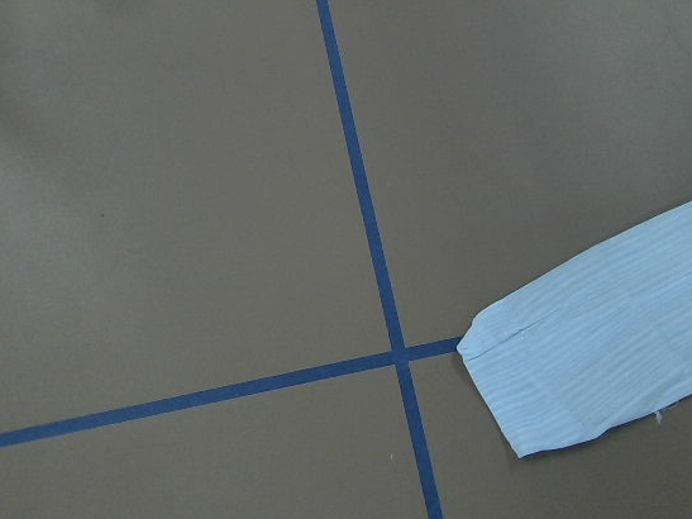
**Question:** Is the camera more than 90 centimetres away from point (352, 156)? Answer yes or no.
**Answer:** No.

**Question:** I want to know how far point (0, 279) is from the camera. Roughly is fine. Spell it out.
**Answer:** Forty-seven centimetres.

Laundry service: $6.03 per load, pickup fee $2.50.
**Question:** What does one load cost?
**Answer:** One load costs $6.03.

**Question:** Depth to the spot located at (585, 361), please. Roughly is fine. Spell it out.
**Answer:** Forty-two centimetres.

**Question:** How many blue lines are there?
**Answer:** There are two blue lines.

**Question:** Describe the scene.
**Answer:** A pale, whitish piece of fabric with fine ribbing or creases lies at the right, running out of view. It rests on a flat grey-brown surface where dark blue stripes cross. The rest of the surface is mostly bare.

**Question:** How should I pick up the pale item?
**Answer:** Pinch a corner or edge gently and lift slowly, since it looks like soft, thin fabric that can fold or slip.

